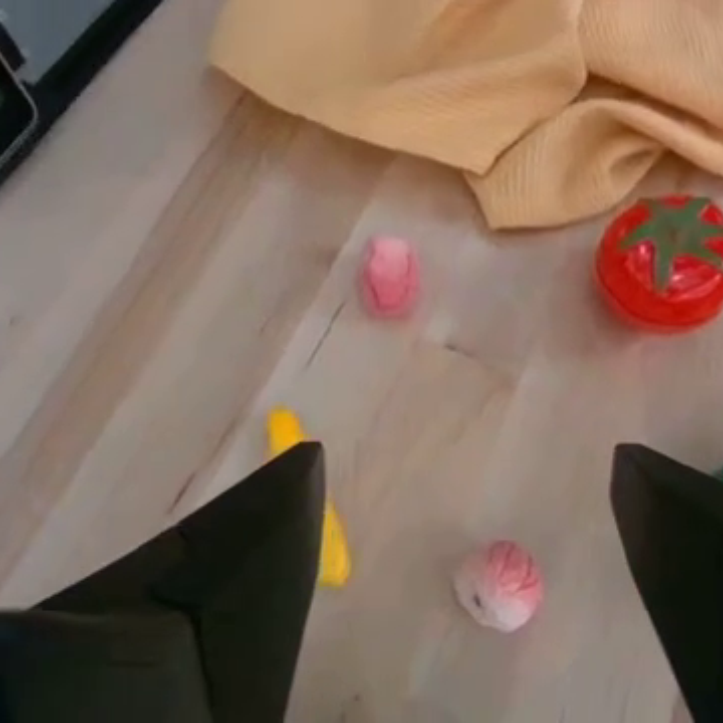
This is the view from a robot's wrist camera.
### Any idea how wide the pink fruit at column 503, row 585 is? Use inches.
1.1

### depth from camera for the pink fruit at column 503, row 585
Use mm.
211

